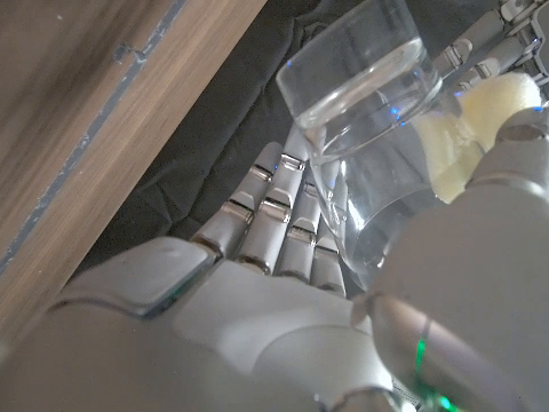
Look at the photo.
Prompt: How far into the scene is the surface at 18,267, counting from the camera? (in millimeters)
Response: 294 millimeters

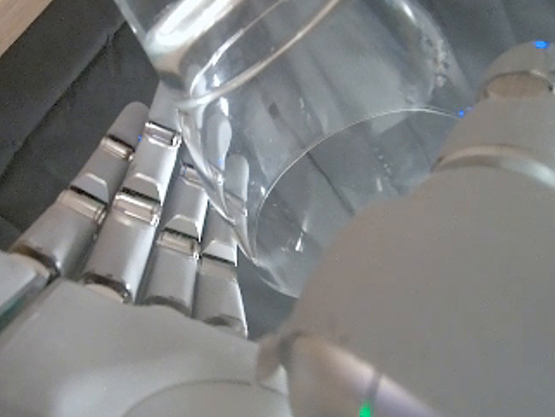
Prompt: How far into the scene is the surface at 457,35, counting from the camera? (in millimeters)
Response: 718 millimeters

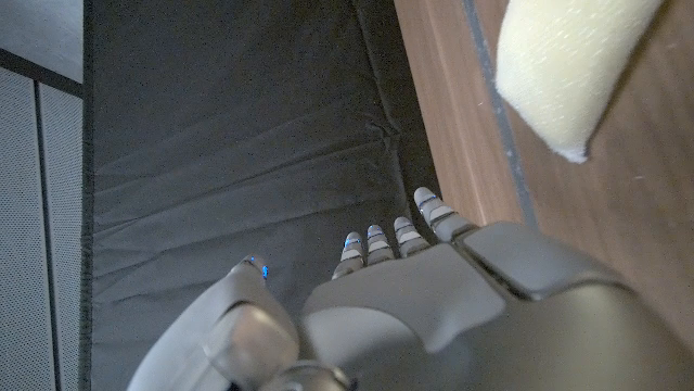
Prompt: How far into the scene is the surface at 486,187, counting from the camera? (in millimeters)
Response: 277 millimeters

